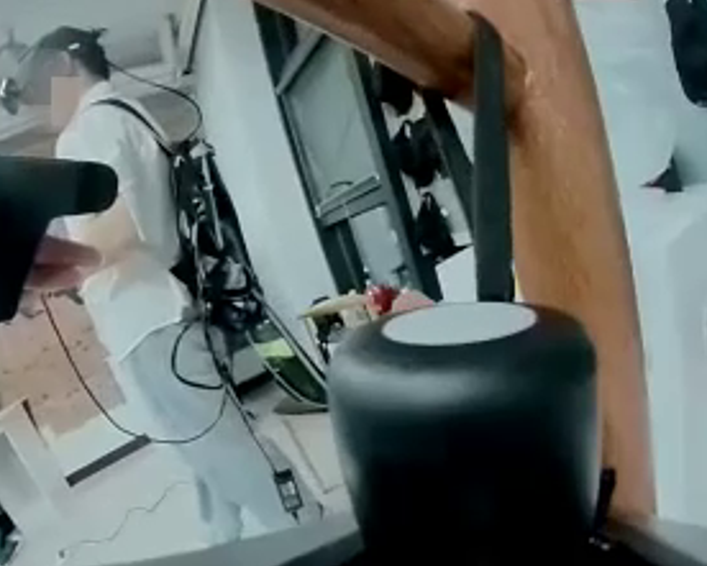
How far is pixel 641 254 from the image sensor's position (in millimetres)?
242

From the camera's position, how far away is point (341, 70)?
5.609 feet

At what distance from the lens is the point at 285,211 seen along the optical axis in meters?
2.396

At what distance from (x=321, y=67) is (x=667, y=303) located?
1.981 m

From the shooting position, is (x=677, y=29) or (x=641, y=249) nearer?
(x=641, y=249)

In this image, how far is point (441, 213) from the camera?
148.2cm

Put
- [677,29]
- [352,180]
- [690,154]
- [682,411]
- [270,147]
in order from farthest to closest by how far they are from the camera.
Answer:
1. [270,147]
2. [352,180]
3. [690,154]
4. [677,29]
5. [682,411]

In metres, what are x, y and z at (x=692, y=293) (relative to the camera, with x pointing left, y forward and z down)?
(-0.284, 0.245, 0.003)

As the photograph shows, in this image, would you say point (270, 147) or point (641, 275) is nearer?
point (641, 275)

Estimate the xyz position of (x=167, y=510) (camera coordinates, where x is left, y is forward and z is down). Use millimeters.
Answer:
(1108, 2009, 1201)

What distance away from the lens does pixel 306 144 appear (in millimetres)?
2279

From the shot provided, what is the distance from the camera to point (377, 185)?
1.721m

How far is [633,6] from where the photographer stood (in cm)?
26.4

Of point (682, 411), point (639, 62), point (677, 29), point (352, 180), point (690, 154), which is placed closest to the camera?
point (682, 411)

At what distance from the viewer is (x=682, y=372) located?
0.774 feet

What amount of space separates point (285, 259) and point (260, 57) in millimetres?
1225

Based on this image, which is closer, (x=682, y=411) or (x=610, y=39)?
(x=682, y=411)

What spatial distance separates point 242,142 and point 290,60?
543 millimetres

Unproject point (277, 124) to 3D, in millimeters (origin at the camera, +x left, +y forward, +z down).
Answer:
(478, 2359, -935)

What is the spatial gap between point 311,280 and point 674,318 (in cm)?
230.6

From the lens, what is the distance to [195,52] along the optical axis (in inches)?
109.14

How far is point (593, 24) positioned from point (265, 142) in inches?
89.11

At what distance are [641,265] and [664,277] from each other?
0.84 inches
